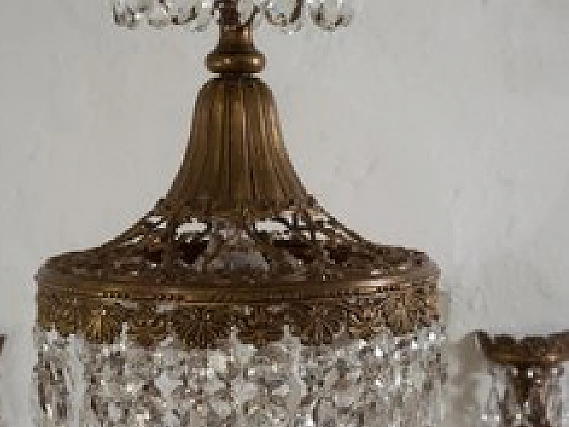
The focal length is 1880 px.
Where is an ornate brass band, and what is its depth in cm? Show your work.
Position in the image: (237, 315)
Edge pixels: (38, 315), (437, 312)
Size in pixels = sqrt((437 - 38)^2 + (315 - 312)^2) = 399 px
True size: about 29.4 cm
Depth = focal length * true size / size in pixels = 1880 * 29.4 / 399 = 138.5 cm
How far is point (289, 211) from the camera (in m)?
1.45
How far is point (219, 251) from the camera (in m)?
1.41
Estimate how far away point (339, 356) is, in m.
1.39
